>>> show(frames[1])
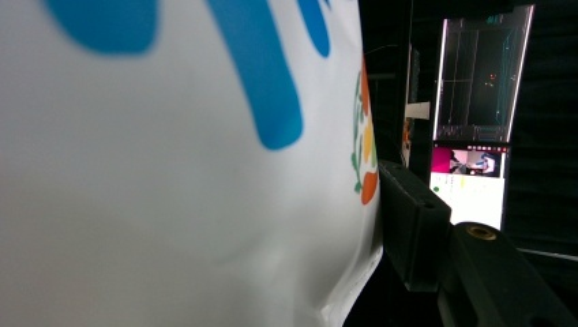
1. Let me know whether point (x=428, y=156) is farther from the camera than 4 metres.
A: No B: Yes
A
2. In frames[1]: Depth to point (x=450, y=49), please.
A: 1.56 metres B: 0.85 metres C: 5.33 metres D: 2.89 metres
A
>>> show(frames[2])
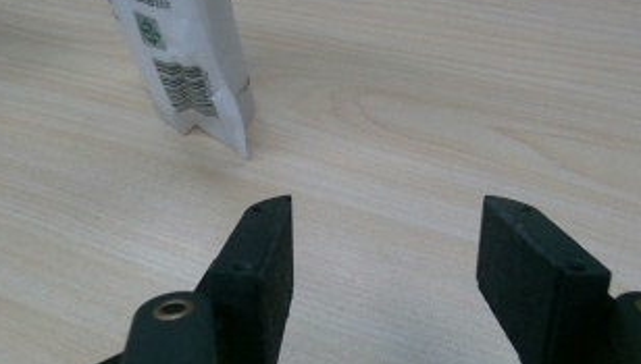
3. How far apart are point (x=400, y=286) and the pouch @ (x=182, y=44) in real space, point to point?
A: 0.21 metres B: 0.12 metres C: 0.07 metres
B
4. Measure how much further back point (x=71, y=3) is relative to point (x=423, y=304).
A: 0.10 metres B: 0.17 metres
B
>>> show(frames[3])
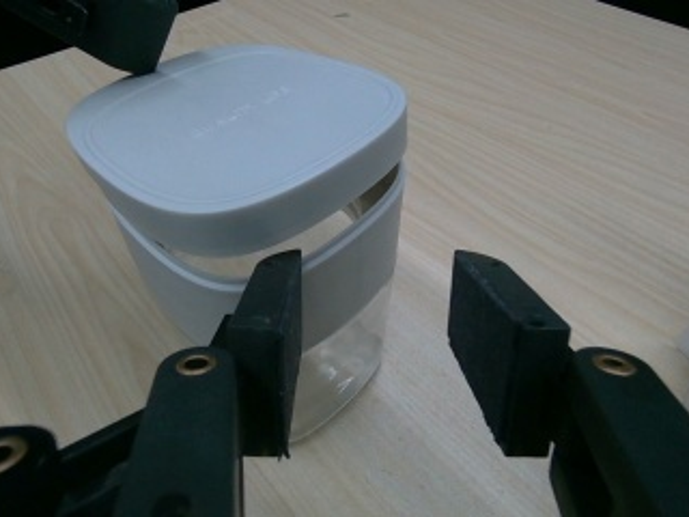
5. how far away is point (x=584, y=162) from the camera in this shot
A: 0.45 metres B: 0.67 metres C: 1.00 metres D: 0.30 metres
D
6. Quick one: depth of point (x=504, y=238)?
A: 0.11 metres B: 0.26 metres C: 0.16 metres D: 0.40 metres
B
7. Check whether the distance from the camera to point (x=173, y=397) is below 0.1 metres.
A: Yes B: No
A
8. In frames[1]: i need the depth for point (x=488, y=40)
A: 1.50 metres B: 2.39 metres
A
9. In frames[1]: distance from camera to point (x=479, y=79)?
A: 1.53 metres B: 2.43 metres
A
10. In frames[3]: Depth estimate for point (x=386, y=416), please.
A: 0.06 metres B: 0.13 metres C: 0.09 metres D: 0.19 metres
D
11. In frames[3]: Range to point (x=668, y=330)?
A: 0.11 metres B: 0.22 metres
B
